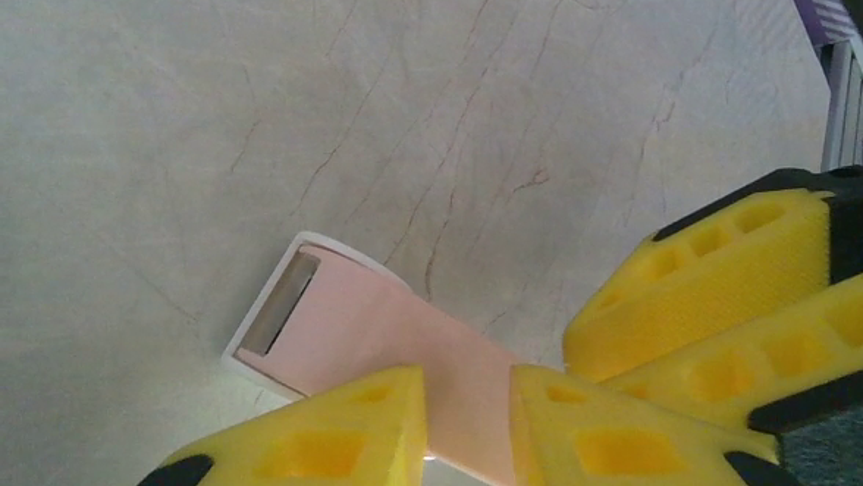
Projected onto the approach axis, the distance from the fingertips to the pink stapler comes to 0.007 meters.
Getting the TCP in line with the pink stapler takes 0.022 meters to the left and 0.010 meters up.
